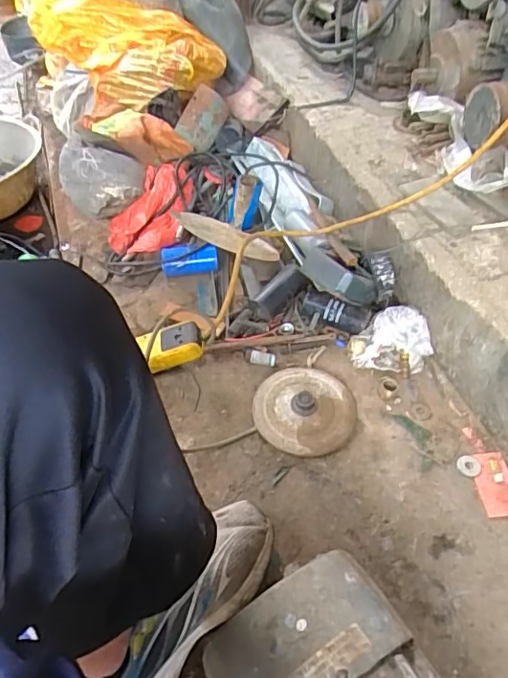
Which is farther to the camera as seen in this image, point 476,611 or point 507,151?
point 507,151

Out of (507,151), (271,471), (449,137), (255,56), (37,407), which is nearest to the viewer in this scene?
(37,407)

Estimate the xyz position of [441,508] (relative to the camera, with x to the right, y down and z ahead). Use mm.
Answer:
(243, 219, 697)

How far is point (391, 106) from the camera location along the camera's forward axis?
3.630 feet

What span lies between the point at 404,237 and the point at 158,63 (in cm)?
72.1

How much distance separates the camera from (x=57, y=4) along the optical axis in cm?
139.8

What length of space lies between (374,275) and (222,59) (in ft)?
2.38

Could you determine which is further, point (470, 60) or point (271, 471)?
point (470, 60)

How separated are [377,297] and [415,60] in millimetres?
573

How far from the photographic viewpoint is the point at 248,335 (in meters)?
0.89

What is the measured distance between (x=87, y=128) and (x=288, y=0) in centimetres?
66.8

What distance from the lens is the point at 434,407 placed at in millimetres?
810

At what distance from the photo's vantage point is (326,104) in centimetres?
114.6

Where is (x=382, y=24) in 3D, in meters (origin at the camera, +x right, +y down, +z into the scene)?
(0.256, -0.626, 1.060)

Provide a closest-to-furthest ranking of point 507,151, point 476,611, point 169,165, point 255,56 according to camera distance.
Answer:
point 476,611
point 507,151
point 169,165
point 255,56

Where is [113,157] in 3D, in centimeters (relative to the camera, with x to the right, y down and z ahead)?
(-28.6, -37.0, 109.9)

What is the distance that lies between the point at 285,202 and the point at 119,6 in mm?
678

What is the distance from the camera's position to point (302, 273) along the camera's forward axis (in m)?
0.89

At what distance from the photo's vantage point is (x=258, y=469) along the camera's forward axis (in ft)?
2.43

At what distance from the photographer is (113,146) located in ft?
3.63

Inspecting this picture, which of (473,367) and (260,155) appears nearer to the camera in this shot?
(473,367)

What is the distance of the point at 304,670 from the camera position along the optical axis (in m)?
0.42

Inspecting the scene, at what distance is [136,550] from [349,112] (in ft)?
3.21
